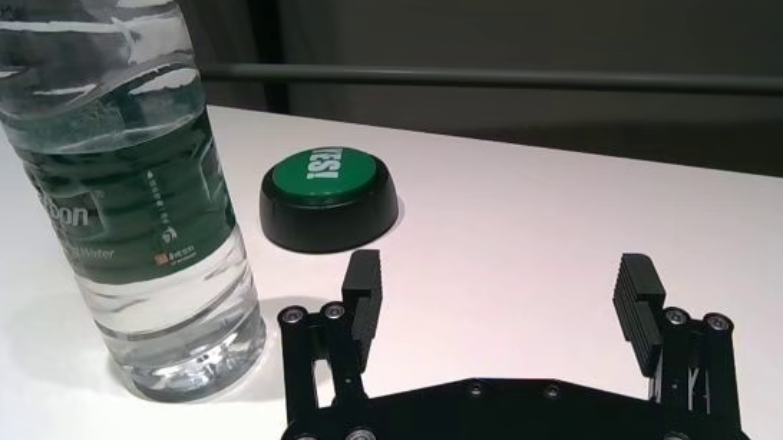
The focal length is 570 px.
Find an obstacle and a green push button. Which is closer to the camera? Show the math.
Obstacle: pixel (122, 135), depth ~ 17.1 cm
Green push button: pixel (330, 197), depth ~ 32.3 cm
Comparison: 17.1 < 32.3
Answer: obstacle
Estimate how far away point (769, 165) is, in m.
0.895
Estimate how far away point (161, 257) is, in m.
0.194
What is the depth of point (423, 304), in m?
0.306
